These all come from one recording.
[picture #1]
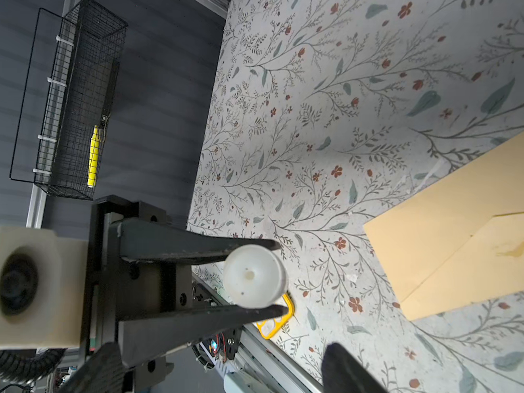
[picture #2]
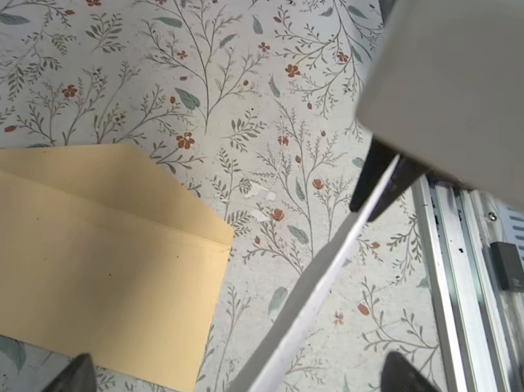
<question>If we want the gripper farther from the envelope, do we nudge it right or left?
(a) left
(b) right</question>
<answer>(b)</answer>
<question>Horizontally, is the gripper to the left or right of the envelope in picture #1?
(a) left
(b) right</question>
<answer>(a)</answer>
